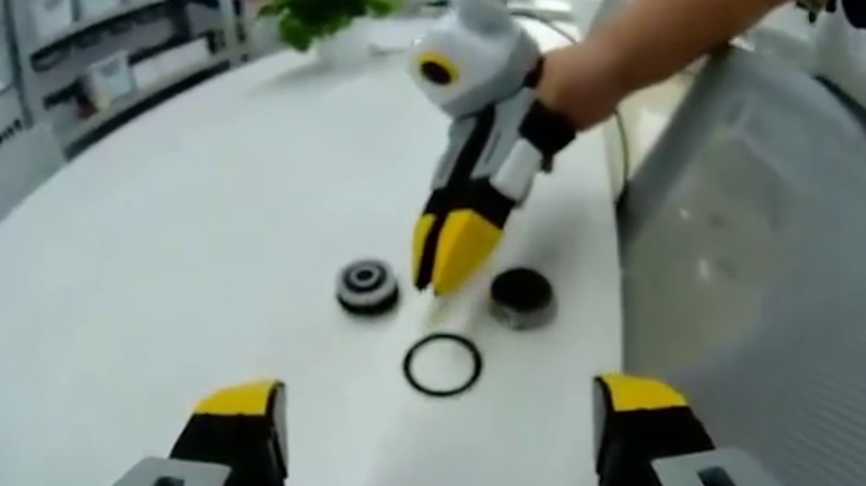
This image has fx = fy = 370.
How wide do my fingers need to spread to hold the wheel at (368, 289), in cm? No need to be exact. 4 cm.
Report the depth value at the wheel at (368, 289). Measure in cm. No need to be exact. 23 cm.
